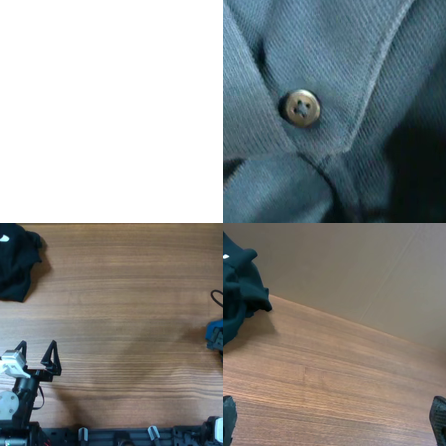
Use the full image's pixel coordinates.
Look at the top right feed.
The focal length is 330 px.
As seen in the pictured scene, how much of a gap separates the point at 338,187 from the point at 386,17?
0.188ft

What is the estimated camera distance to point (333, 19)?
0.090 meters

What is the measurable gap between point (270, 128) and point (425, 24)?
0.054m

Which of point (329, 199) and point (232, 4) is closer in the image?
point (232, 4)

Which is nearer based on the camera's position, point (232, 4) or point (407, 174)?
point (232, 4)

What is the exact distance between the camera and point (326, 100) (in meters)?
0.097

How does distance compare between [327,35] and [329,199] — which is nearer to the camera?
[327,35]

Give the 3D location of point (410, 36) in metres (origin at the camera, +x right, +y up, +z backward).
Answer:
(0.022, 0.022, -0.099)

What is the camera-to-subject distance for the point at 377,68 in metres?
0.093

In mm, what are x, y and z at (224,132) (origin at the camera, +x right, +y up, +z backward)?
(-32, -6, -92)

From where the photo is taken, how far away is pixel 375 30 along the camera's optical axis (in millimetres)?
89

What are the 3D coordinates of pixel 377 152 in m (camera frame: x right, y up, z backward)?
(0.014, -0.014, -0.111)

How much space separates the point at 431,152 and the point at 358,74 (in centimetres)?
3.3

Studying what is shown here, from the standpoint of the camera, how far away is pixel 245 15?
0.295 ft

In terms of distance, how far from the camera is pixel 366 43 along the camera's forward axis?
9.0 centimetres

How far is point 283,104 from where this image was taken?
0.323 ft

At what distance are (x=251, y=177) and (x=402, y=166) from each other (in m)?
0.049

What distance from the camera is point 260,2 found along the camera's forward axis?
9.1cm

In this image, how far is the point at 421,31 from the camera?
0.099m

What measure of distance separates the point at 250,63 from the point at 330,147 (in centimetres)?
3.6

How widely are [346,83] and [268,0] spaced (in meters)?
0.032
